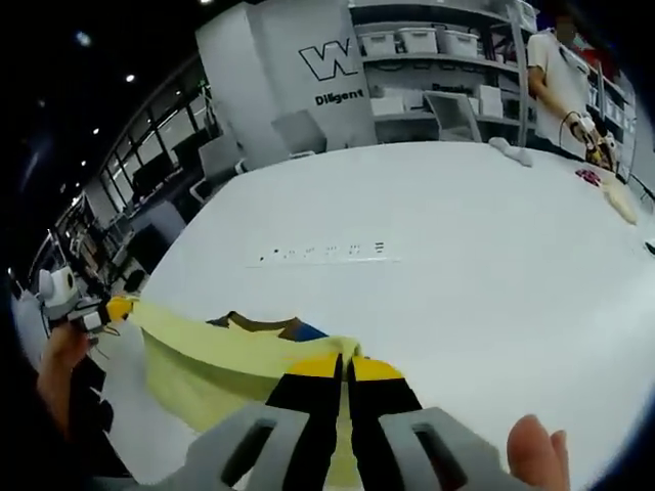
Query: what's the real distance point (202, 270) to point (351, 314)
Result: About 37.7 cm
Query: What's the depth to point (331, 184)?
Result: About 56.9 cm
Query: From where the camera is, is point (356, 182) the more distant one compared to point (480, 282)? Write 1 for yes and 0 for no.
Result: 1
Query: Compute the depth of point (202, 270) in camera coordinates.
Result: About 43.3 cm
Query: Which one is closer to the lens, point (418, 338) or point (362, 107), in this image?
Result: Point (418, 338)
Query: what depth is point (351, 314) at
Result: About 27.9 cm
